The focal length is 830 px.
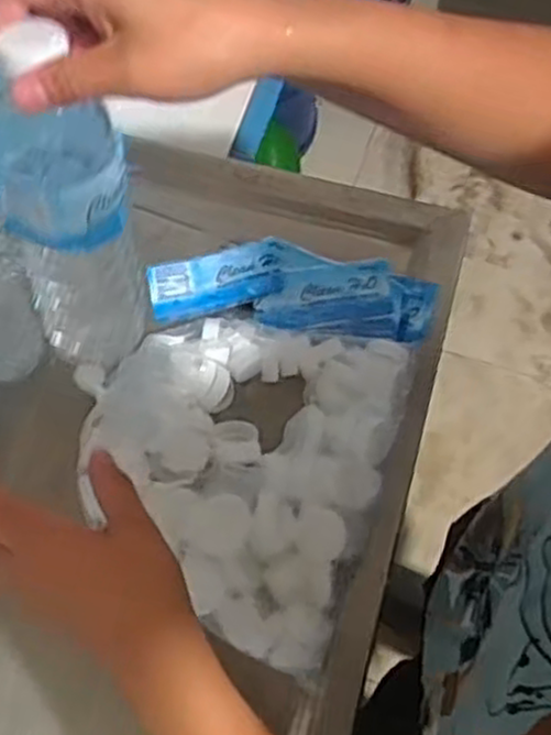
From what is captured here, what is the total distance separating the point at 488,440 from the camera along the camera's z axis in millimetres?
1438

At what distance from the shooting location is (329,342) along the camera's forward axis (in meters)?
0.568

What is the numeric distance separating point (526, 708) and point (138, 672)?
17.7 centimetres

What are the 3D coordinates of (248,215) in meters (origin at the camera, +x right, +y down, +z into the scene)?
(-0.021, -0.117, 0.635)

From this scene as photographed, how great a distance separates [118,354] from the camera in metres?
0.570

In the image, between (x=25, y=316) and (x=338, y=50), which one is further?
(x=25, y=316)

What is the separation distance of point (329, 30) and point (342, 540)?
0.296 m

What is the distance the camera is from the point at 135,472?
0.538 m

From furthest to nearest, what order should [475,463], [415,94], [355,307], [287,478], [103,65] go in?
1. [475,463]
2. [355,307]
3. [287,478]
4. [415,94]
5. [103,65]

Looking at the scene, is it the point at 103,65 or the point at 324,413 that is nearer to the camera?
the point at 103,65

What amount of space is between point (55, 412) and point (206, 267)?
0.242 meters

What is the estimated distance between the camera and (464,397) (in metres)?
1.459

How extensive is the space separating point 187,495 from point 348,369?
0.448 feet

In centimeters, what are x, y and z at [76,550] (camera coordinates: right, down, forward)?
(-9.4, 8.6, 38.9)

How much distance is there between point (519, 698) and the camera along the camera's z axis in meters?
0.315

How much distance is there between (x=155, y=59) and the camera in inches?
13.61

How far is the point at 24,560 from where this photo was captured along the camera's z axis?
388 mm

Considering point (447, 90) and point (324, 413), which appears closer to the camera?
point (447, 90)

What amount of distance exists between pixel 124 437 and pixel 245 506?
0.096 metres

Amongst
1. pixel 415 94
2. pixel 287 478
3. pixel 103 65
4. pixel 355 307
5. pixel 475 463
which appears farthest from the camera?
pixel 475 463

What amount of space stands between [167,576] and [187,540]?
4.88 inches

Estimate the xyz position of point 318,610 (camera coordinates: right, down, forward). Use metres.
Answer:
(0.026, 0.148, 0.503)

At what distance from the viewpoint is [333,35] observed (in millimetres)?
363
